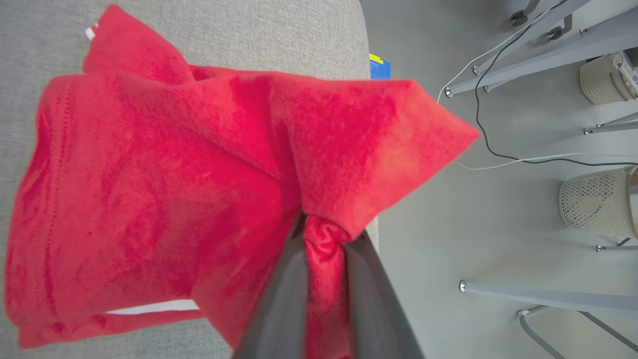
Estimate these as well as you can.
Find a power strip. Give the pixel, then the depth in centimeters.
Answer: I can't see the power strip here.
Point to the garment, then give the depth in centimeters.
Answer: (x=149, y=164), 12.7 centimetres
